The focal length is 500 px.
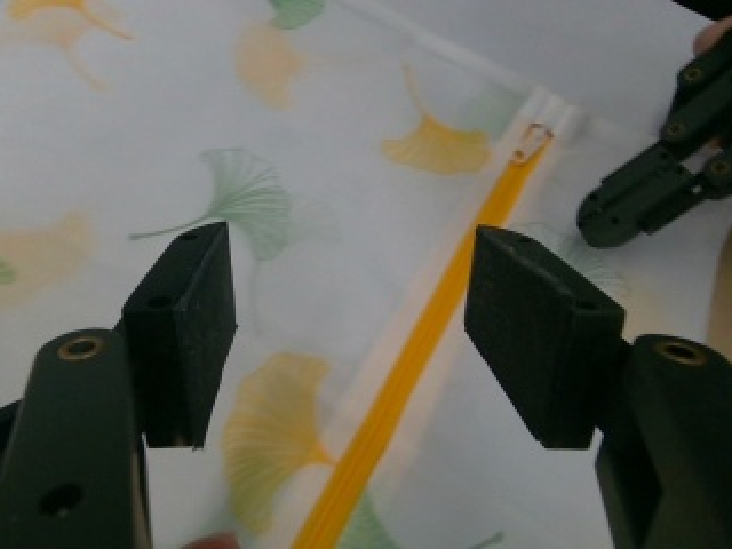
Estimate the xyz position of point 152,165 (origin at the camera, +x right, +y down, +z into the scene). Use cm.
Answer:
(-8.4, -4.3, 18.7)

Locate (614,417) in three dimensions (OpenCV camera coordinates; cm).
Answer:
(3.7, 2.2, 7.9)

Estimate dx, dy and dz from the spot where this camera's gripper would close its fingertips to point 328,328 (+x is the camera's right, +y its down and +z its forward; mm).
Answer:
(-12, 17, 61)

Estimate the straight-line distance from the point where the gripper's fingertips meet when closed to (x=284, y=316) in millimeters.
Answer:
66

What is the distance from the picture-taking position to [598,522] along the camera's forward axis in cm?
16.7

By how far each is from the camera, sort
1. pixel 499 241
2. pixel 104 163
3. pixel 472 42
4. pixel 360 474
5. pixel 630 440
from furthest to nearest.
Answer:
pixel 472 42 → pixel 104 163 → pixel 360 474 → pixel 499 241 → pixel 630 440

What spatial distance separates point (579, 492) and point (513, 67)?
206 millimetres

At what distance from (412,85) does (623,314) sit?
0.618 feet

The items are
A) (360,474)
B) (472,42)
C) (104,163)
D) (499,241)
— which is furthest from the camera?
(472,42)

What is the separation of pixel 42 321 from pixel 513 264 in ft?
0.478

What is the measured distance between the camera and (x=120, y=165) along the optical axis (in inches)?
7.26

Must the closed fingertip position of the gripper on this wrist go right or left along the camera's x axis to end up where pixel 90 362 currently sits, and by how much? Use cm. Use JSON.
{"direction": "left", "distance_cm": 3.8}

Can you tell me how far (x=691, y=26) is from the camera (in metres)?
0.341

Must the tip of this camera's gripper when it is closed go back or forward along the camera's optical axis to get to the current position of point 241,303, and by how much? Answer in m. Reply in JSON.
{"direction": "forward", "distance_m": 0.057}

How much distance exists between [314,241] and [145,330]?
0.385ft

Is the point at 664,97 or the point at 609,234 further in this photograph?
the point at 664,97

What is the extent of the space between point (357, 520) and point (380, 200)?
0.118 meters

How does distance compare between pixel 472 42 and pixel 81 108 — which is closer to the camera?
pixel 81 108

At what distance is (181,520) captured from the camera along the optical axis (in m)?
0.134

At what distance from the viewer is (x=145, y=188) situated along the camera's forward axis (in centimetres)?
18.2

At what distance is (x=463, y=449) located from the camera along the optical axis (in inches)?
6.54

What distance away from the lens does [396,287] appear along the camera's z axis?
0.188 meters

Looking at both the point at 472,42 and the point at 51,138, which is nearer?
the point at 51,138

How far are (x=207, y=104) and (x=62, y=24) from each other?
80 mm

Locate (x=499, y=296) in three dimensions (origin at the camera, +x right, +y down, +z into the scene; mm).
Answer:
(26, 4, 100)

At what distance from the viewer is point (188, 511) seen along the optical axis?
0.136 meters

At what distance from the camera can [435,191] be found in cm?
21.4
